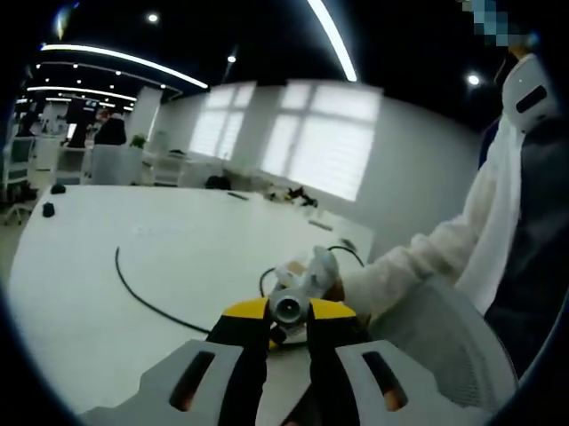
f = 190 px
### distance camera the spot at (367, 124)
(in metres) Use a full sentence.
From the lens, the spot at (367, 124) is about 2.18 m away.

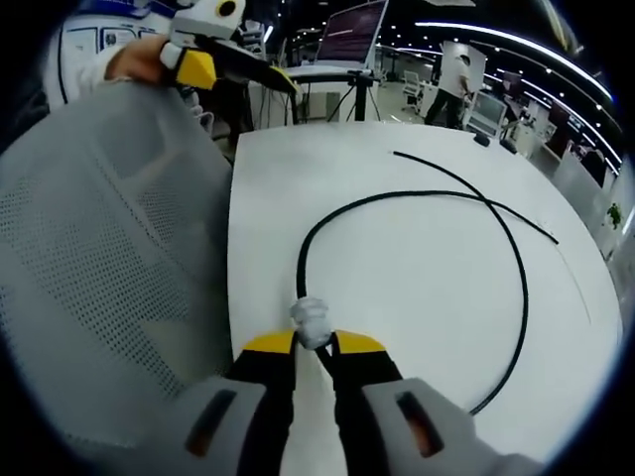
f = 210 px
### distance camera the spot at (438, 90)
(in metres) Use a full sentence.
From the lens, the spot at (438, 90) is about 2.39 m away.

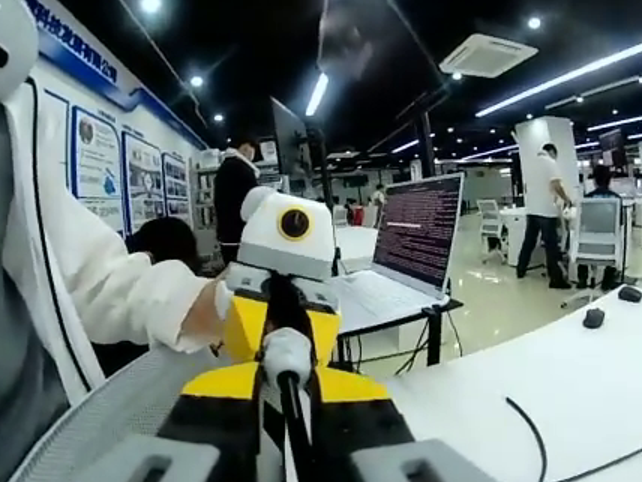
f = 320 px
### distance camera the spot at (326, 39)
(in metres) Use a full sentence.
From the lens, the spot at (326, 39) is about 0.72 m away.

